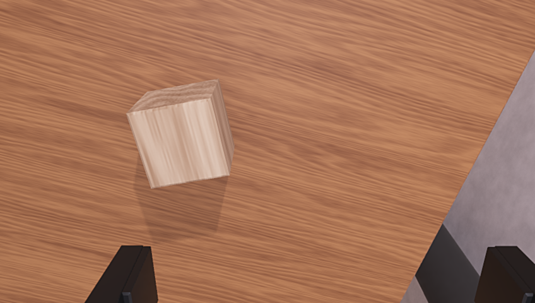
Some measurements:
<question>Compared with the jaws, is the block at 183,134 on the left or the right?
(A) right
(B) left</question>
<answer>(B) left</answer>
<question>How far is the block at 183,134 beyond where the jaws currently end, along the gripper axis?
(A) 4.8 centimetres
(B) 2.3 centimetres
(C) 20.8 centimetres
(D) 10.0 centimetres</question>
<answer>(D) 10.0 centimetres</answer>
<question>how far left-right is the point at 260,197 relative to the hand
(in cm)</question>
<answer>Left: 1.9 centimetres</answer>
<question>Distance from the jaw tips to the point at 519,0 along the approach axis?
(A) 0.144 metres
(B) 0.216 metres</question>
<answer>(A) 0.144 metres</answer>
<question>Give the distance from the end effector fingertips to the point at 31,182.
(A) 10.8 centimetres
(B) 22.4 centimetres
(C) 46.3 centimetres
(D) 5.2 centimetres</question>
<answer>(B) 22.4 centimetres</answer>
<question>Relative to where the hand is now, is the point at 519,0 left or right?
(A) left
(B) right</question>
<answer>(B) right</answer>
